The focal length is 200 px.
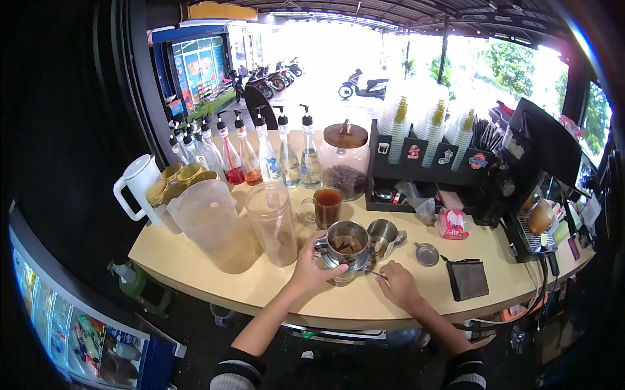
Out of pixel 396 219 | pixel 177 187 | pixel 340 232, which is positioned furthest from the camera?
pixel 396 219

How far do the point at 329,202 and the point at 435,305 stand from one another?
382 mm

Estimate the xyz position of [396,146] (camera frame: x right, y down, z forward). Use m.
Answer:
(0.219, -0.150, 0.505)

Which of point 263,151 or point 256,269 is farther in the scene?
point 263,151

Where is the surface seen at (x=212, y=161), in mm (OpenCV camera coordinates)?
(-337, -129, 580)

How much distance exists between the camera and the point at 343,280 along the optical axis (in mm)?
405

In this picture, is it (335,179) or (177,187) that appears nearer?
(177,187)

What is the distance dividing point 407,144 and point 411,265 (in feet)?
1.04

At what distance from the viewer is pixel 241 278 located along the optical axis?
462 mm

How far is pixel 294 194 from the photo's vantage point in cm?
67.1

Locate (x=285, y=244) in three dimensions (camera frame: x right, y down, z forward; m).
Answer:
(-0.074, 0.103, 0.466)

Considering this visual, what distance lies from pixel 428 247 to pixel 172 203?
656 mm

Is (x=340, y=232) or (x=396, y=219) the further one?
(x=396, y=219)

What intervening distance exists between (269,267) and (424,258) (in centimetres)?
41.7

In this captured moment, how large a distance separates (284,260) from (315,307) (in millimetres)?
140

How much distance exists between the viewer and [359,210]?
1.980 feet

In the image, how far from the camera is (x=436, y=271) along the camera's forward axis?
1.459 ft

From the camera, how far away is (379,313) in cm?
39.1

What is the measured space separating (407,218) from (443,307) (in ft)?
0.97

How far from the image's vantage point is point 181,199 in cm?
35.7

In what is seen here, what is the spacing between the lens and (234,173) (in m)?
0.71

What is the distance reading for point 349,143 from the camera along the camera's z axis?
1.605ft

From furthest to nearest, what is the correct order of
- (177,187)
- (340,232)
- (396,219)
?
(396,219), (177,187), (340,232)
